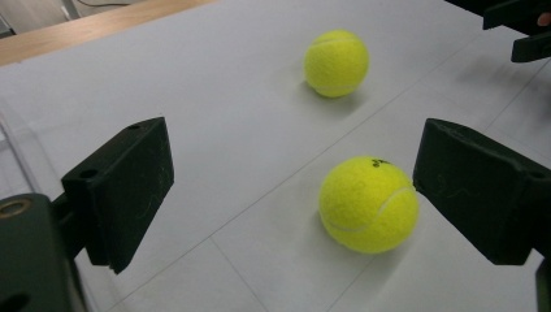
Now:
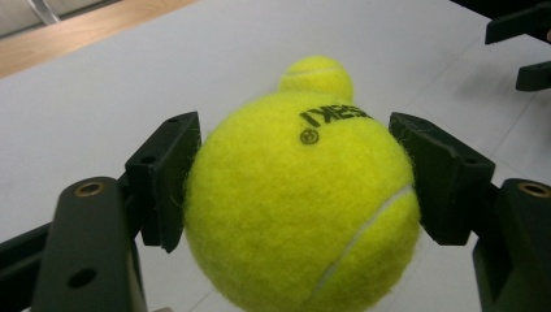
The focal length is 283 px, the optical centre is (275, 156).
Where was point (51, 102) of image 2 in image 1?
[106, 64]
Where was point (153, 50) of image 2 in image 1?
[192, 30]
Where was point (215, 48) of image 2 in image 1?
[245, 32]
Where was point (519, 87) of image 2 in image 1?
[514, 59]
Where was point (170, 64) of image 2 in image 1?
[207, 41]
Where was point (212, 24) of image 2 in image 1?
[242, 13]
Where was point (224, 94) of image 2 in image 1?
[254, 66]
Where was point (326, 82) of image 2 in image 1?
[347, 48]
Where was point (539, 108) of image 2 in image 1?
[533, 92]
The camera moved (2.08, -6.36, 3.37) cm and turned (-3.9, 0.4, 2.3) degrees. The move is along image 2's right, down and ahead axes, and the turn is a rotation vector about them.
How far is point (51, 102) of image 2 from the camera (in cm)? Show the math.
Match in image 1: (106, 64)
Lens distortion: small
With the camera's turn undone = (106, 64) rotated by (3.9, -0.4, -2.3) degrees = (95, 49)
Shift in y = 49 - 102 = -53 px
Pixels from centre = 49 - 156 = -107 px
Depth = (focal length * move down - pixels from centre * move ahead) / shift = (283 * (-6.36) - (-107) * 3.37) / (-53) = (-1799.88 - (-360.59)) / (-53) = -1439.29 / (-53) = 27.2 cm
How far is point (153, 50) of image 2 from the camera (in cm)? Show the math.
Match in image 1: (192, 30)
Lens distortion: small
With the camera's turn undone = (192, 30) rotated by (3.9, -0.4, -2.3) degrees = (181, 10)
Shift in y = 10 - 50 = -40 px
Pixels from centre = 10 - 156 = -146 px
Depth = (focal length * move down - pixels from centre * move ahead) / shift = (283 * (-6.36) - (-146) * 3.37) / (-40) = (-1799.88 - (-492.02)) / (-40) = -1307.86 / (-40) = 32.7 cm
